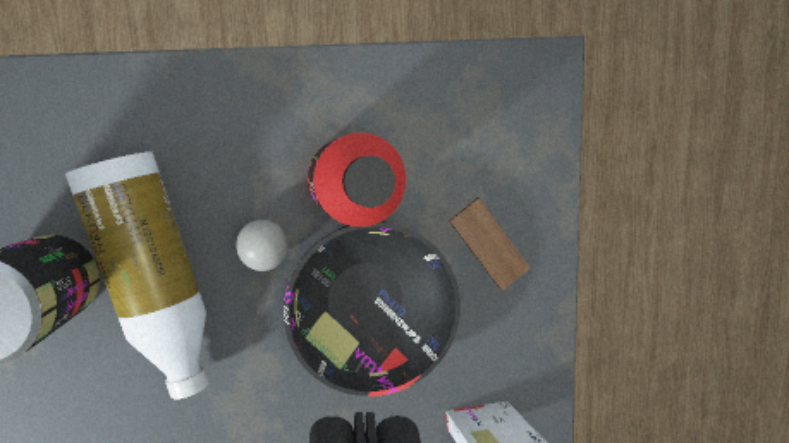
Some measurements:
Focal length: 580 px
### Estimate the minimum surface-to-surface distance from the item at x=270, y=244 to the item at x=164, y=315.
roughly 4 cm

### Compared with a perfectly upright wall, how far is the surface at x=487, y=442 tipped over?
roughly 0°

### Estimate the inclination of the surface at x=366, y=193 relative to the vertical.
roughly 90°

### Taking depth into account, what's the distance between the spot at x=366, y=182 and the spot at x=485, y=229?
roughly 18 cm

